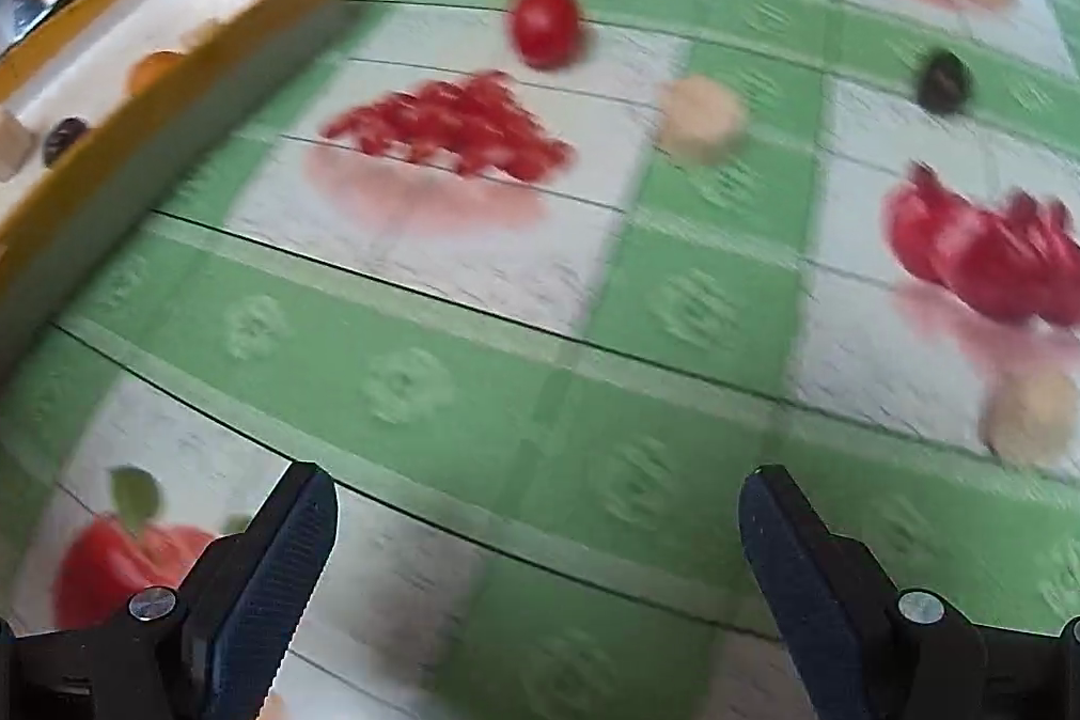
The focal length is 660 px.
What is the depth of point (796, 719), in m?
0.116
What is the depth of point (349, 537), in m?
0.152
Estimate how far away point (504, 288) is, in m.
0.188
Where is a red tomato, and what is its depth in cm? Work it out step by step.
Location: (546, 26)
Edge pixels: (510, 28), (581, 25)
Span in pixels = √((581 - 510)² + (28 - 25)²) = 71 px
Physical span ≈ 2.6 cm
Depth = focal length · physical span / span in pixels = 660 · 2.6 / 71 = 24.2 cm
